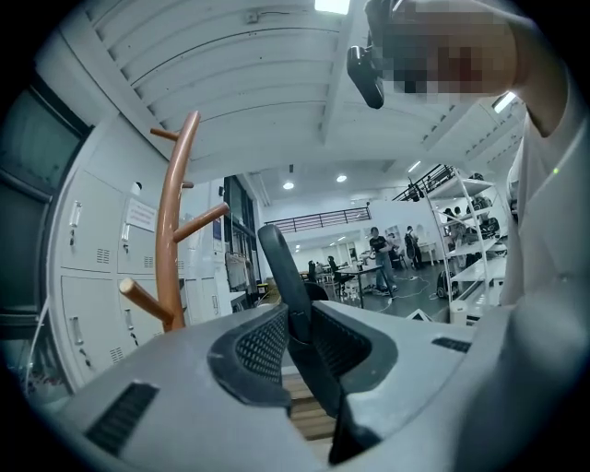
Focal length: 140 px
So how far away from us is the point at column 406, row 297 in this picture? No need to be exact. 2.2 meters.
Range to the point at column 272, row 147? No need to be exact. 1.6 meters.
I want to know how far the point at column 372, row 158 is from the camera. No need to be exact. 1.7 meters.
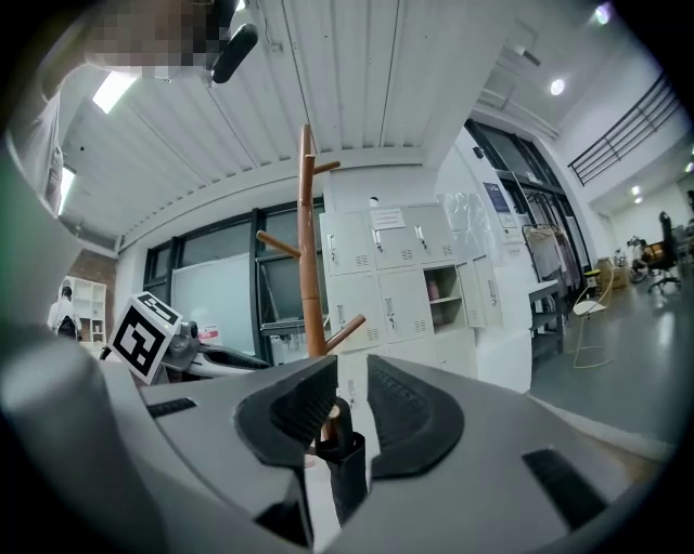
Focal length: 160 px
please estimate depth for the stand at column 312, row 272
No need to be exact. 0.3 meters.
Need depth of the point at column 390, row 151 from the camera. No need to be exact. 1.6 meters.
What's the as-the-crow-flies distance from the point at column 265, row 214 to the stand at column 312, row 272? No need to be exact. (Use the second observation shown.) 2.2 meters.
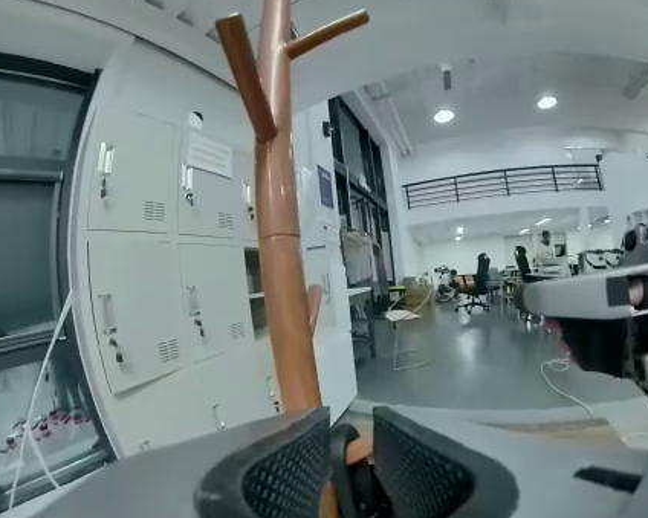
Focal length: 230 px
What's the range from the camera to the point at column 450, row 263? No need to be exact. 5.3 meters.
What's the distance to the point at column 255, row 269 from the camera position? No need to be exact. 1.3 meters.
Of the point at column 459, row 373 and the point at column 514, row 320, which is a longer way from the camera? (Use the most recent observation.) The point at column 514, row 320.
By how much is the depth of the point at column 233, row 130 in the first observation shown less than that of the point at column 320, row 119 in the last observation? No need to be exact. 1.4 meters.
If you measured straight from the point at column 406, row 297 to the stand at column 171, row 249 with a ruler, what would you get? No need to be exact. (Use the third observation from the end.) 3.3 meters.
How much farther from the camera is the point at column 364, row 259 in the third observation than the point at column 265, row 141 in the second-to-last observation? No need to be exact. 1.6 meters.
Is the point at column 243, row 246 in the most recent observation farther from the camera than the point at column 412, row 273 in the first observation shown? No.
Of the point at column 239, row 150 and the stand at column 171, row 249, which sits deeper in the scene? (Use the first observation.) The point at column 239, row 150.
